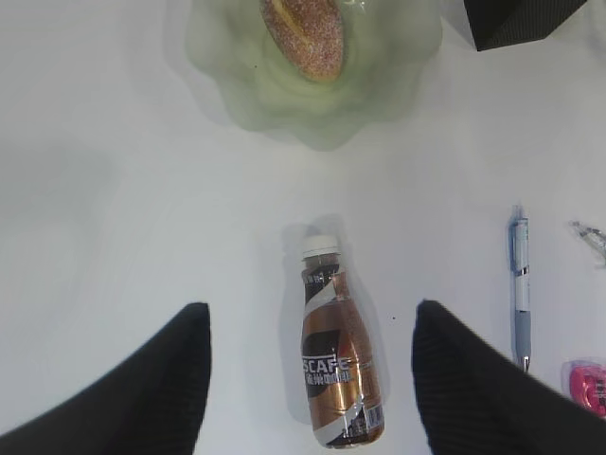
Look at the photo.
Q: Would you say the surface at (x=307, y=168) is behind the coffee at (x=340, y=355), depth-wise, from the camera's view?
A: Yes
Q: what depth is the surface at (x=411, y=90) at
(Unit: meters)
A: 0.449 m
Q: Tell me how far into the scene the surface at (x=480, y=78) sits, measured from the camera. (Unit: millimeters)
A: 458 mm
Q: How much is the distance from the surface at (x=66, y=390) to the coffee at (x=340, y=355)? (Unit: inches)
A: 9.4 in
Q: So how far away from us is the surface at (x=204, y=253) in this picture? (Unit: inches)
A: 16.7 in
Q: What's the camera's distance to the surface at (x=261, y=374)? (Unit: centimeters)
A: 41.1 cm
